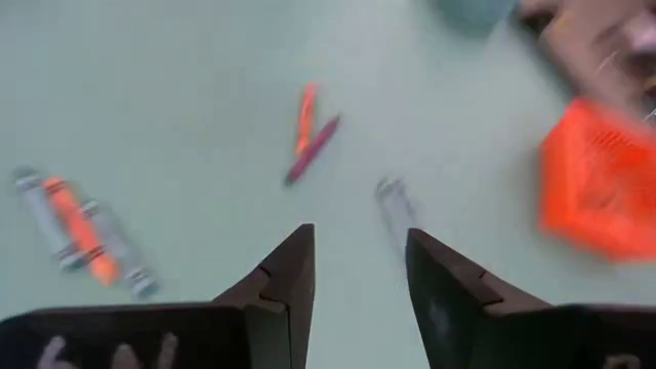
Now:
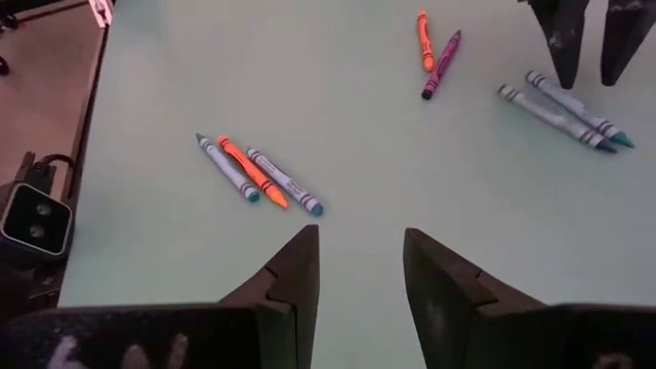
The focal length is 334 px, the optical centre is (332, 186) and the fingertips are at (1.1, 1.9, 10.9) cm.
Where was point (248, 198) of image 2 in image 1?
[65, 267]
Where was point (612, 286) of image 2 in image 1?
out of view
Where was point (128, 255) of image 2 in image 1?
out of view
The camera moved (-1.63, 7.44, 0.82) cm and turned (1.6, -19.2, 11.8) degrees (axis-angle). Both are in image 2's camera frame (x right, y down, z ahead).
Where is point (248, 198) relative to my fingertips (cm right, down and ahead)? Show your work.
In image 1: (65, 267)
Lens distortion: small
Corrected for the turn = (65, 267) rotated by (-1.6, 19.2, -11.8) degrees = (230, 297)
Shift in y = 297 - 198 = 99 px
Pixels from centre = 297 - 186 = 111 px
Depth = (focal length × move down - pixels from centre × move ahead) / shift = (334 × 7.44 - 111 × 0.82) / 99 = (2484.96 - 91.02) / 99 = 2393.94 / 99 = 24.2 cm
Right of the camera = (x - centre x) × depth / focal length = (248 - 332) × 24.2 / 334 = -6.1 cm
Down from the camera = (y - centre y) × depth / focal length = (198 - 186) × 24.2 / 334 = 0.9 cm
From the fingertips = (right, down, depth) - fingertips = (-6.1, 0.9, 24.2) - (1.1, 1.9, 10.9) = (-7.2, -1.0, 13.3) cm
Between the fingers? no
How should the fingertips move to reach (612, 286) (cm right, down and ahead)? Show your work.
In image 1: out of view, so can't triangulate
Estimated depth ≈ 17.7 cm
Right of the camera ≈ 15.1 cm
Down from the camera ≈ 5.4 cm
From the fingertips = (right, down, depth) - fingertips = (15.1, 5.4, 17.7) - (1.1, 1.9, 10.9) = (14.0, 3.5, 6.8) cm
Between the fingers? no
